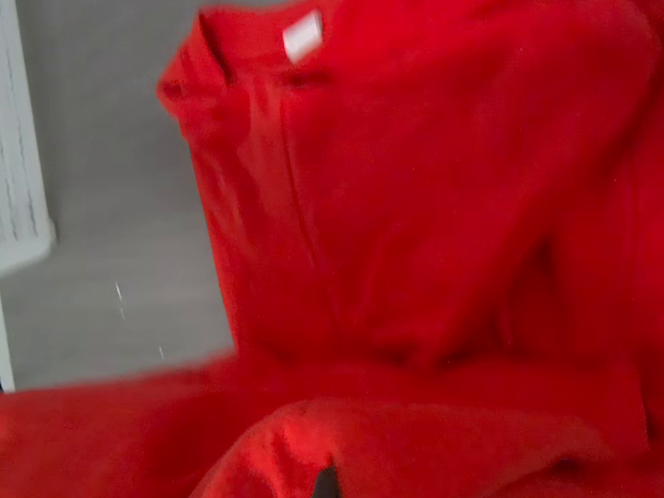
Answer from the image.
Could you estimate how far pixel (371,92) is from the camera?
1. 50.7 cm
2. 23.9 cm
2
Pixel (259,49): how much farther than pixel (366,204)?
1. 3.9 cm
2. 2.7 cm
1
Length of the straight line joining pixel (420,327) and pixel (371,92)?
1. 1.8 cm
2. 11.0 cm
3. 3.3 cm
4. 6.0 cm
2
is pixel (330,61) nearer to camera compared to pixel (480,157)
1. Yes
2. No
2
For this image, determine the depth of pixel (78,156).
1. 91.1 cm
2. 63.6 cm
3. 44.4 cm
3
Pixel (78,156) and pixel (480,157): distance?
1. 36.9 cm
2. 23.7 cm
1
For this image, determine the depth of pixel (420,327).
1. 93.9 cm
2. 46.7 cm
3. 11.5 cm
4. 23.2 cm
4
